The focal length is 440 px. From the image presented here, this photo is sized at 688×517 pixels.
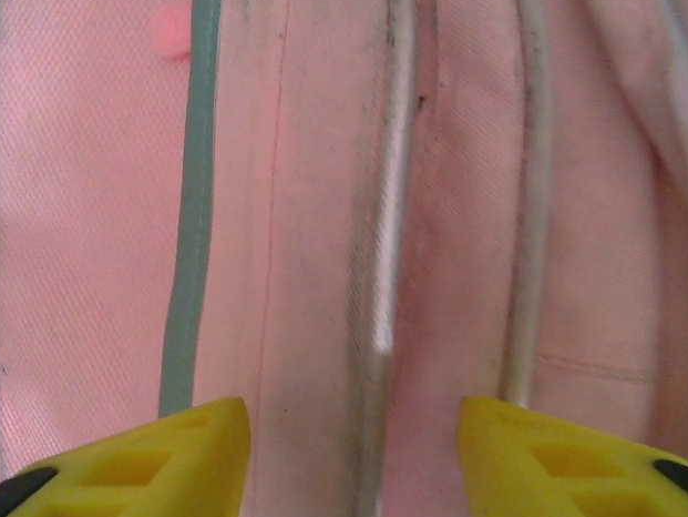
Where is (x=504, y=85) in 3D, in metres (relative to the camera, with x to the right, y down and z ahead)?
(0.036, -0.038, 0.096)

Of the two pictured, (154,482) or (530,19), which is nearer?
(154,482)

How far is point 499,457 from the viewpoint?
7.0cm

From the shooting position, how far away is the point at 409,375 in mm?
104

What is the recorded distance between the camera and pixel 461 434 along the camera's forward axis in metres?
0.09

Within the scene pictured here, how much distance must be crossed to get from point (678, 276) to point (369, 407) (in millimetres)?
77

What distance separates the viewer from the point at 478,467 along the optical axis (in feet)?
0.26

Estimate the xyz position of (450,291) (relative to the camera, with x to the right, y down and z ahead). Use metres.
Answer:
(0.025, 0.008, 0.103)

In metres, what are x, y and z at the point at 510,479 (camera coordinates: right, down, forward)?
(0.025, 0.033, 0.065)

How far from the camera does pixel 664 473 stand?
6.1cm

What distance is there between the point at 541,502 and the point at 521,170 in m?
0.07

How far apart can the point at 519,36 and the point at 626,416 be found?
0.09 metres

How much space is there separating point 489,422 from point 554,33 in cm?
8.7

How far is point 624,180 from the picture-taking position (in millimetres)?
101

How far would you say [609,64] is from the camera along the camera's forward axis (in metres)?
0.10

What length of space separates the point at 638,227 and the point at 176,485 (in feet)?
0.35

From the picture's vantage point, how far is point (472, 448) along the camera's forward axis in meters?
0.08

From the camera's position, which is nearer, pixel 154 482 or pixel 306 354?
pixel 154 482

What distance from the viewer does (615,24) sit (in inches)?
3.75

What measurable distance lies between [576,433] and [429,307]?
40mm

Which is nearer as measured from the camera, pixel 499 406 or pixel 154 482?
pixel 154 482
